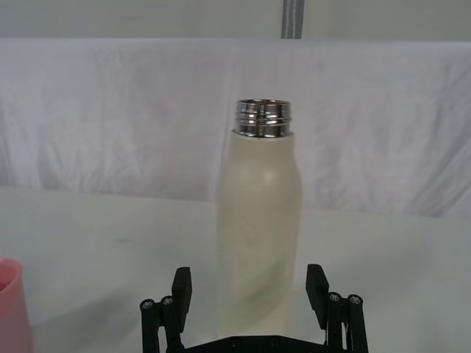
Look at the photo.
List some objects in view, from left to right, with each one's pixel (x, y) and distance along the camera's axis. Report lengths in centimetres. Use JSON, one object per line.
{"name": "cream metal bottle", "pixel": [258, 208], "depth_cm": 19.7}
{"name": "white cloth", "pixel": [379, 126], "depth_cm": 55.6}

